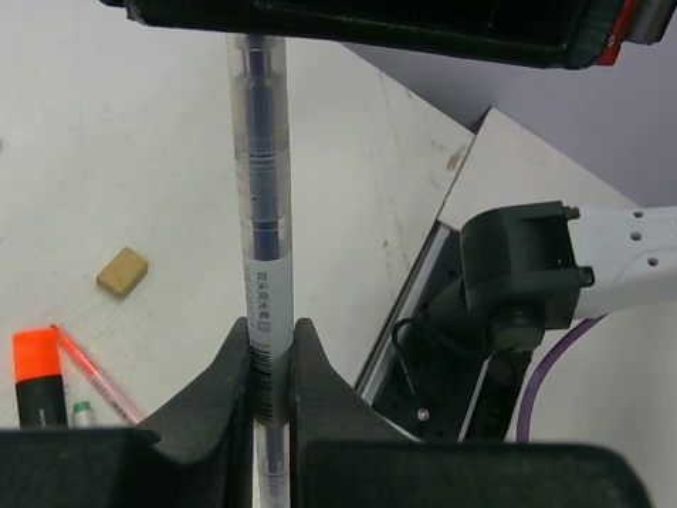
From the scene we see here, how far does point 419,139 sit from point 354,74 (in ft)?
0.328

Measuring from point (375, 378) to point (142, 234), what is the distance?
0.212 m

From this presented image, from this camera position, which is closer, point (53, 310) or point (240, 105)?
point (240, 105)

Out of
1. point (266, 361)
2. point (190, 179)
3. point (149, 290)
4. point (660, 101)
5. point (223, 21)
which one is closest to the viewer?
point (223, 21)

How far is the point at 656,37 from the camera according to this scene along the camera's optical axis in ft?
0.353

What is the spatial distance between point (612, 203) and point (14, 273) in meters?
0.605

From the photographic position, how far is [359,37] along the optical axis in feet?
0.290

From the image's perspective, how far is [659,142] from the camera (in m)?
0.596

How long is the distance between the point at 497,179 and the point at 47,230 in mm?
432

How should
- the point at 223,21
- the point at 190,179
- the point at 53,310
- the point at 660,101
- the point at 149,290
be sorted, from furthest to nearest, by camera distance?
the point at 660,101, the point at 190,179, the point at 149,290, the point at 53,310, the point at 223,21

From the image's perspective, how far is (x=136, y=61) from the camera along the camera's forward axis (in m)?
0.494

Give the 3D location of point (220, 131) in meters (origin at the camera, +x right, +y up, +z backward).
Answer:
(-0.106, 0.110, -0.494)

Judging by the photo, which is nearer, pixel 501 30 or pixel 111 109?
pixel 501 30

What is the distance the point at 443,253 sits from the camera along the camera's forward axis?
519 millimetres

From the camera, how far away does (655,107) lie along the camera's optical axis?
1.878ft

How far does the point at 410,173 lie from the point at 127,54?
0.953ft

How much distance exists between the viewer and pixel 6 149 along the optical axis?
1.336 ft

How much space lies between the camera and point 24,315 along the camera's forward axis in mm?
358

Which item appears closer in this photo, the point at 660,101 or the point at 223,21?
the point at 223,21

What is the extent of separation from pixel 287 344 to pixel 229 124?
0.412 m

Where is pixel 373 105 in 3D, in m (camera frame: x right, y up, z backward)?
(0.036, 0.155, -0.585)

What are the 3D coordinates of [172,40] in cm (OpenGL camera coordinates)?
(-15.9, 20.5, -52.3)

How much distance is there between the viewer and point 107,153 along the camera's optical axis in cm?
43.8
